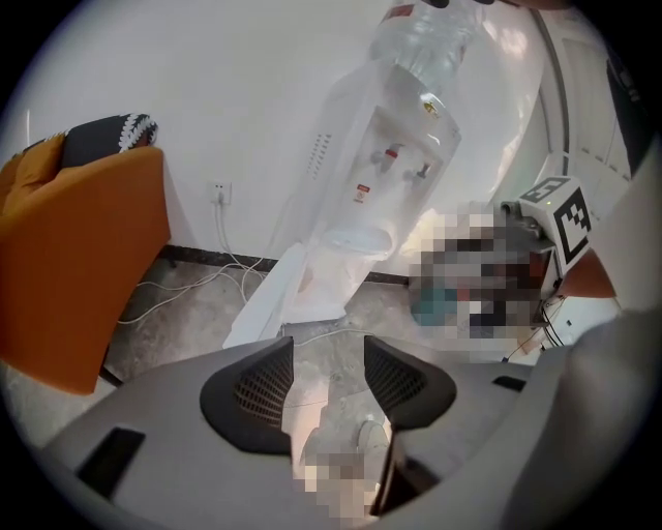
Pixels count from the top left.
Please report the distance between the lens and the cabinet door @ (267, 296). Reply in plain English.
0.247 m, roughly.

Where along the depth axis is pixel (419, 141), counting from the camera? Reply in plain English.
Maybe 0.267 m.

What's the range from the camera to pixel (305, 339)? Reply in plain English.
Close to 0.608 m.

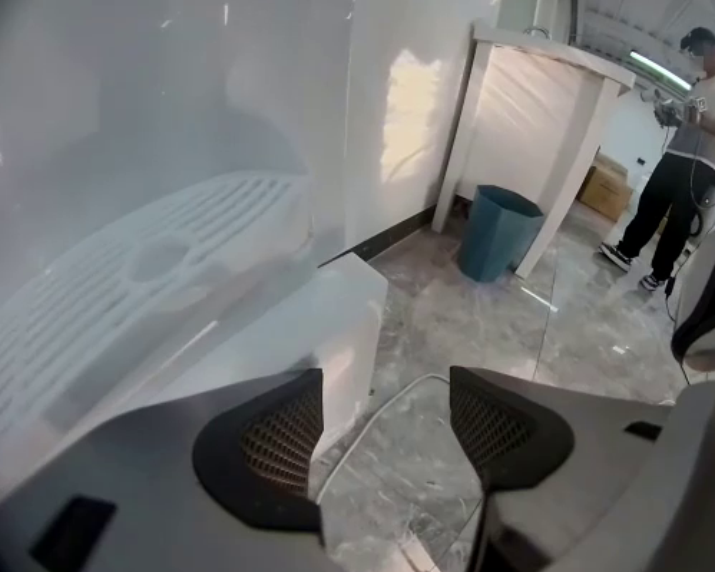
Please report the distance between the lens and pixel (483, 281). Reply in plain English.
0.686 m, roughly.

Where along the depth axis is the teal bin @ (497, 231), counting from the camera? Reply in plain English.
Maybe 0.533 m.

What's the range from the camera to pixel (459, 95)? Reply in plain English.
Close to 0.526 m.

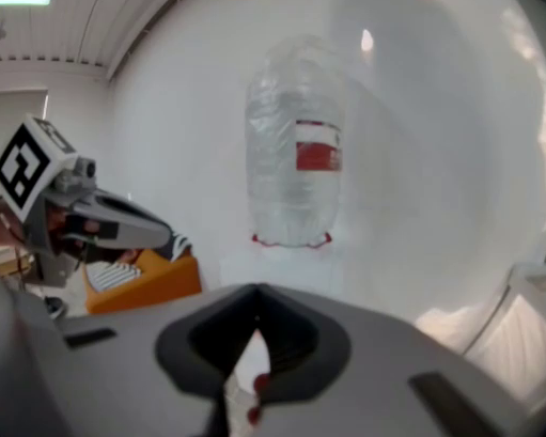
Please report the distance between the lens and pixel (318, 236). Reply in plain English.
0.404 m, roughly.

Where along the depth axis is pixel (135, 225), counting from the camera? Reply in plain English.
Maybe 0.112 m.

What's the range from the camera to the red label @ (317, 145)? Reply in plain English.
Close to 0.298 m.

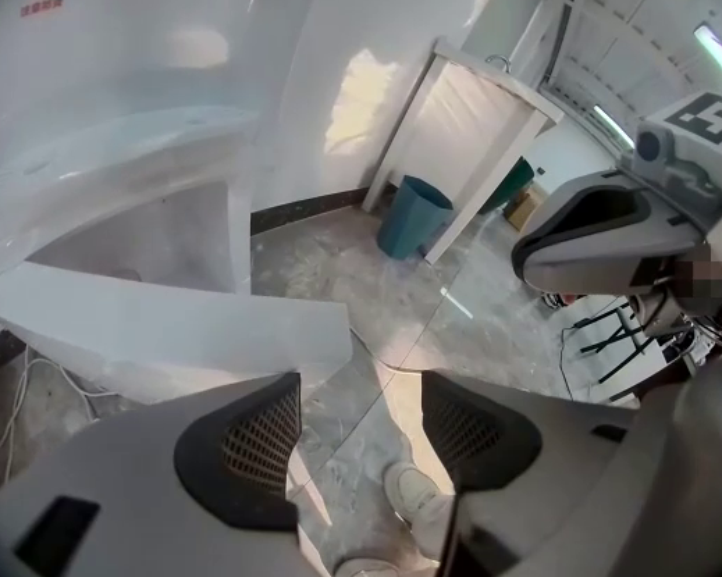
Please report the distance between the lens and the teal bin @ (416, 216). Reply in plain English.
0.695 m, roughly.

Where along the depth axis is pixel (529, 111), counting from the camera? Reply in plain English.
Maybe 0.449 m.

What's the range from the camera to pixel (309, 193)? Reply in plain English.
Close to 0.712 m.

